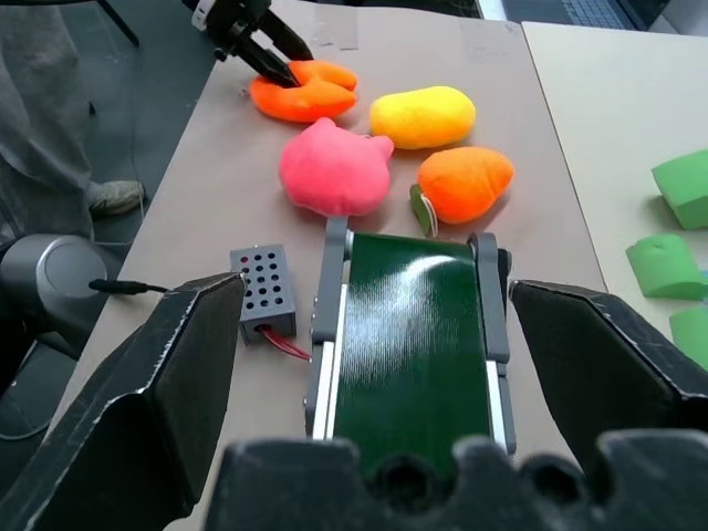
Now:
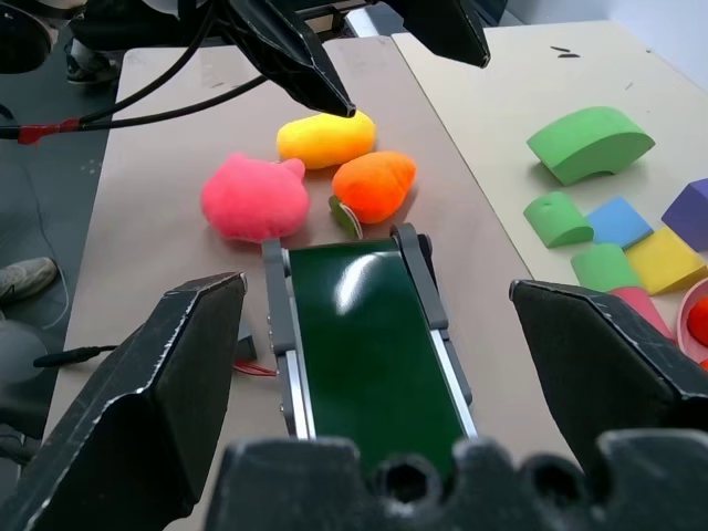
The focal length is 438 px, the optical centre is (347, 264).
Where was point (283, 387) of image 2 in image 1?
[312, 379]
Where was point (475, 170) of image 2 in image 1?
[580, 190]
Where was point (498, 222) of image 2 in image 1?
[593, 254]
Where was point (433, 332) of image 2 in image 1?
[489, 362]
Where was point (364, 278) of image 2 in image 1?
[426, 281]
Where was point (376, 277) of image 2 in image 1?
[440, 284]
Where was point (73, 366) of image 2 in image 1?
[122, 297]
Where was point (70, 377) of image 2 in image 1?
[116, 309]
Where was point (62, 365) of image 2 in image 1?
[113, 293]
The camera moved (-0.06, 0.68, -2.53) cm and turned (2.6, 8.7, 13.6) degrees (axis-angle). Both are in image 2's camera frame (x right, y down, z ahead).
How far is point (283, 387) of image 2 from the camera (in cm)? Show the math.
Same point in image 1: (312, 379)
Lens distortion: small
With the camera's turn undone = (312, 379) rotated by (-2.6, -8.7, -13.6) degrees = (275, 416)
Parallax in y = 416 − 387 = 29 px
Pixels from centre = 416 − 264 = 152 px
Depth = (focal length × move down − pixels from centre × move ahead) ÷ parallax = (438 × 0.68 − 152 × (-2.53)) ÷ 29 = (297.84 − (-384.56)) ÷ 29 = 682.4 ÷ 29 = 23.5 cm
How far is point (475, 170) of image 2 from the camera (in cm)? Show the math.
Same point in image 1: (580, 190)
Lens distortion: small
With the camera's turn undone = (580, 190) rotated by (-2.6, -8.7, -13.6) degrees = (480, 173)
Parallax in x = 480 − 475 = 5 px, too small to triangulate
Estimated depth ≈ 47.4 cm
